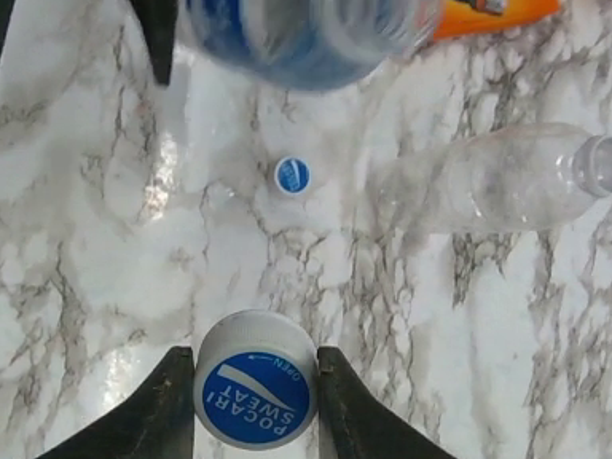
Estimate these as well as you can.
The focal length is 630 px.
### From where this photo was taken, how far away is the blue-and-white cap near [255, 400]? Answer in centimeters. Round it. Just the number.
14

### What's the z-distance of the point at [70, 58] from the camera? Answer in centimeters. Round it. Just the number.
41

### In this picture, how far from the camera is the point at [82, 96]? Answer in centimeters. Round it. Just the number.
41

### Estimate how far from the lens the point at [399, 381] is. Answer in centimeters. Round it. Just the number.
50

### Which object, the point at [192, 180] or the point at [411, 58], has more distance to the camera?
point at [411, 58]

